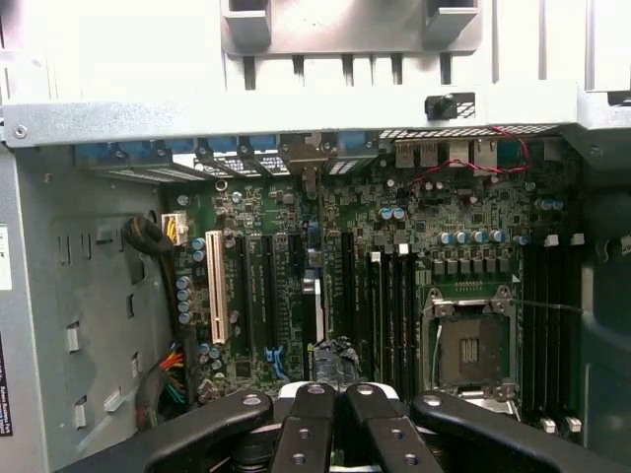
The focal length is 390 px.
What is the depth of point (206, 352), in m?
0.302
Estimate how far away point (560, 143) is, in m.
0.277
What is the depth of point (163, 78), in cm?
31.0
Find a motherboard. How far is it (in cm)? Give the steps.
Pixel: (397, 265)
Edges: (176, 274), (527, 274)
Size in the image = 527 − 176 = 351 px
Physical size ≈ 27.8 cm
Distance from the camera = focal length × physical size ÷ size in the image = 390 × 27.8 ÷ 351 = 30.9 cm
